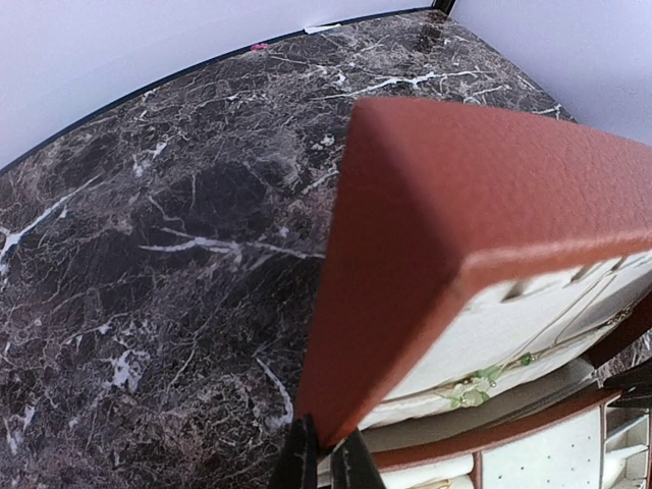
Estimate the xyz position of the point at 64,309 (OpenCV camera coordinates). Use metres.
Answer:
(-0.190, 0.047, 0.213)

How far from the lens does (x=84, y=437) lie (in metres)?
0.177

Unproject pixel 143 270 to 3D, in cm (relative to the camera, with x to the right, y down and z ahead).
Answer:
(-13.0, 1.8, 23.9)

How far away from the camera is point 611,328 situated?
0.161 metres

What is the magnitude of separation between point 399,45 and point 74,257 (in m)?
0.477

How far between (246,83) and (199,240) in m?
0.193

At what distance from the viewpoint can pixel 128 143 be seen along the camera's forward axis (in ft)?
0.940

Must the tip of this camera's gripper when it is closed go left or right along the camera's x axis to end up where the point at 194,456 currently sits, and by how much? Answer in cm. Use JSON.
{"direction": "left", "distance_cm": 8.3}

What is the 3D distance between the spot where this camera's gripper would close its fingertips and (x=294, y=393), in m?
0.136

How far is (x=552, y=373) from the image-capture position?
0.187 m

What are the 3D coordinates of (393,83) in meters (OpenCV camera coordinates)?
(0.093, -0.199, 0.390)

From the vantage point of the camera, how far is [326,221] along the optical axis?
0.284 metres

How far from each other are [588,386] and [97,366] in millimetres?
354

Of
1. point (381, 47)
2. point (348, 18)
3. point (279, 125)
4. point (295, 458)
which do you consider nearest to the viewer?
point (295, 458)

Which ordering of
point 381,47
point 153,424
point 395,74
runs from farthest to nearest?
1. point 381,47
2. point 395,74
3. point 153,424

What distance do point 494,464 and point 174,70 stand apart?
0.466 metres

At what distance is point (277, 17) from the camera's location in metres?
0.399

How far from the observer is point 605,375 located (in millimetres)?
260

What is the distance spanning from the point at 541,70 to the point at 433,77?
1.057 ft

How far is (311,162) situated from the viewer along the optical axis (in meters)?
0.309

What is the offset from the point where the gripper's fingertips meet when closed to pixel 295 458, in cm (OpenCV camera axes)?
(-0.7, -0.6, -2.3)

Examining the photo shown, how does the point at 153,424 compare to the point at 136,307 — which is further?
the point at 136,307

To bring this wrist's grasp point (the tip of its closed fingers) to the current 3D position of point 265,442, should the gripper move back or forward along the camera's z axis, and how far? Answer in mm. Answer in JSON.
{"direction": "forward", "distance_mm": 110}

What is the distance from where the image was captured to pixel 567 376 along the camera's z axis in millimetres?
190

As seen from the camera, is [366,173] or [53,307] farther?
[53,307]

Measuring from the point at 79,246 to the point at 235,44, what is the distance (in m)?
0.317
